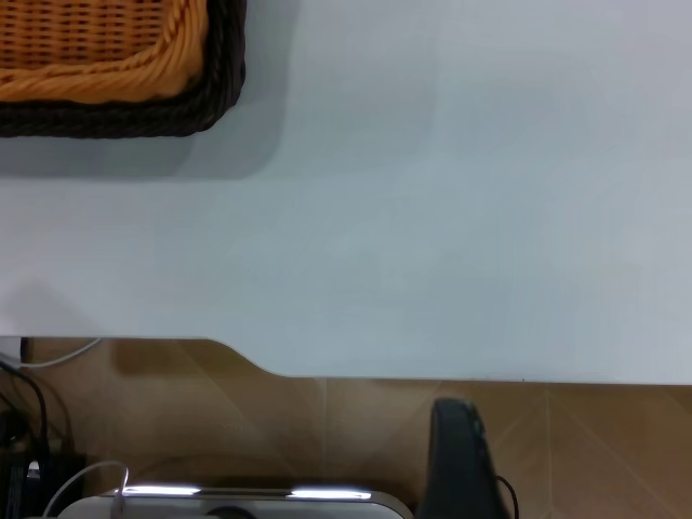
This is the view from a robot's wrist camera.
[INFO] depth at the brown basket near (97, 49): 44.1 centimetres.
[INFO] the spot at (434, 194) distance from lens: 42.9 centimetres.
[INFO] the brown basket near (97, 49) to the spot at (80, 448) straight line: 106.1 centimetres.
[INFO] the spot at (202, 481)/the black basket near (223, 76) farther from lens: The spot at (202, 481).
